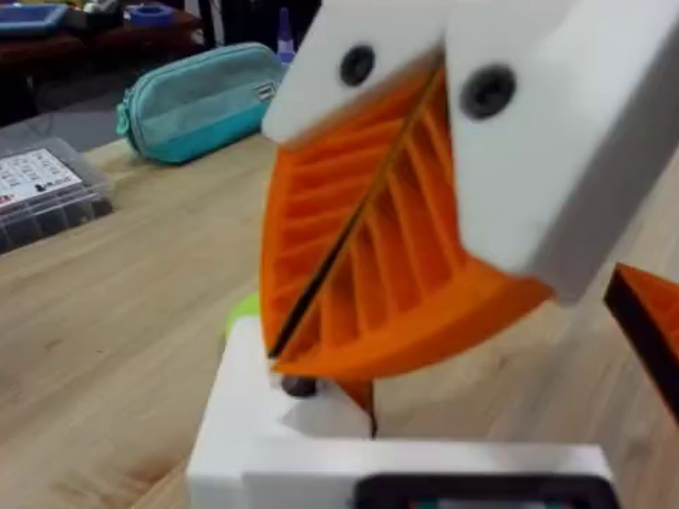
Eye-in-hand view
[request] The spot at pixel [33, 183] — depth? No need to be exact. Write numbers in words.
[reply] fifty centimetres
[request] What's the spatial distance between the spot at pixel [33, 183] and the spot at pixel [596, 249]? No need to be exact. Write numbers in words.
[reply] fifty-three centimetres
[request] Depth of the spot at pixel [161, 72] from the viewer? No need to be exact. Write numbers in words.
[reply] fifty-eight centimetres
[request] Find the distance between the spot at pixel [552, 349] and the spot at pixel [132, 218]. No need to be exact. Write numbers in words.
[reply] forty-one centimetres
